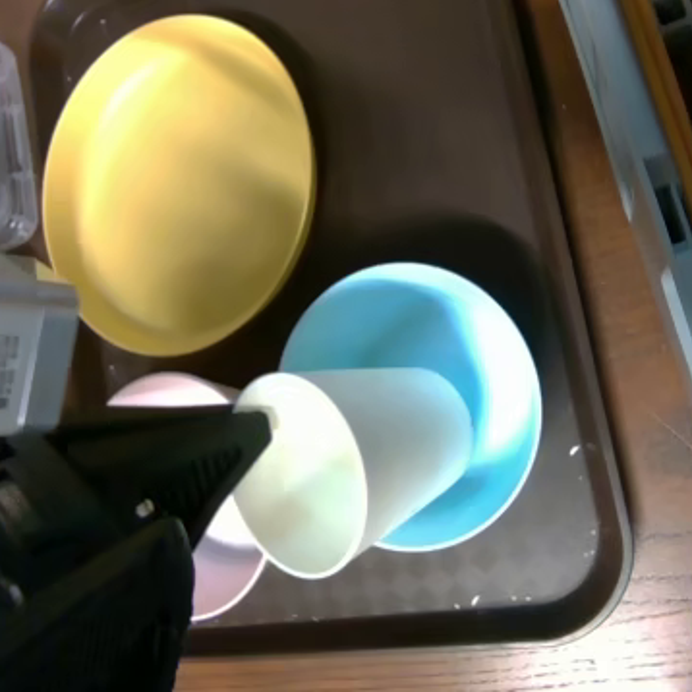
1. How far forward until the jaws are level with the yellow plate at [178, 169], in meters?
The yellow plate at [178, 169]: 0.294 meters.
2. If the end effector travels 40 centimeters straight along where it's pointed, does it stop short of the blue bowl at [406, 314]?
No.
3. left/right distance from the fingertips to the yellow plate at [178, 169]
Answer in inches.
Close to 5.8 inches left.
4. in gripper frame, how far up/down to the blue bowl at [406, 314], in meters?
Move the gripper 0.042 meters down.
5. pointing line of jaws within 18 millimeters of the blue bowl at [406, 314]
No.
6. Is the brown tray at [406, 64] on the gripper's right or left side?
From what I can see, left.
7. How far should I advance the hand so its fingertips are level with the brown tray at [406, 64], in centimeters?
26.8 centimeters from the fingertips.
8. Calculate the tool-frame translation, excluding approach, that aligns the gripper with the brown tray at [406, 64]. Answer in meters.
It's 0.015 meters left and 0.067 meters up.
